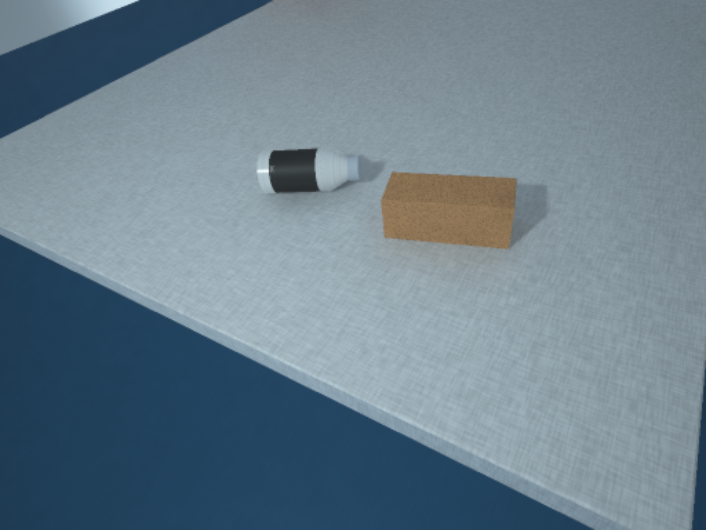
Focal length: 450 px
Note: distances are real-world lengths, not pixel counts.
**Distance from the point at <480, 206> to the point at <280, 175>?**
25 centimeters.

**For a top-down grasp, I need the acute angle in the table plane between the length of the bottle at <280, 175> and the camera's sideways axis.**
7 degrees.

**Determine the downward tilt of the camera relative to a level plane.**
44 degrees.

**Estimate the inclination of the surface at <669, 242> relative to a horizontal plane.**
0 degrees.

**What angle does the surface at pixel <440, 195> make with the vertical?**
90 degrees.

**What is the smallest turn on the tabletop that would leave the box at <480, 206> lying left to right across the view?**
16 degrees.

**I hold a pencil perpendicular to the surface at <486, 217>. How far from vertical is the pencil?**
90 degrees.

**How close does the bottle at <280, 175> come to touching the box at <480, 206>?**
6 centimeters.

